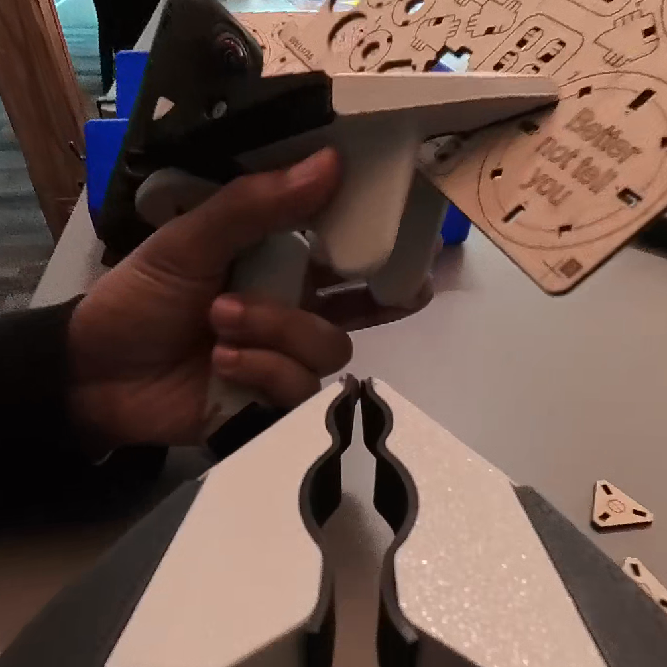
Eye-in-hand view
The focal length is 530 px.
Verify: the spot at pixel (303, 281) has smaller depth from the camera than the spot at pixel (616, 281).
Yep
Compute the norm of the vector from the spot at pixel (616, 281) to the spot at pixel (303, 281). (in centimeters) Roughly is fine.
31 cm
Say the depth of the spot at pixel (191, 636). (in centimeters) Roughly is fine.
6 cm
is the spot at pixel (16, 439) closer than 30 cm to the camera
Yep
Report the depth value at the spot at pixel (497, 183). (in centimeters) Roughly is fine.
16 cm
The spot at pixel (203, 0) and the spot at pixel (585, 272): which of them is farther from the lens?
The spot at pixel (203, 0)
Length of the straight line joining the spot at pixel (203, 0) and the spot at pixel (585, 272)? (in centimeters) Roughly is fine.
20 cm
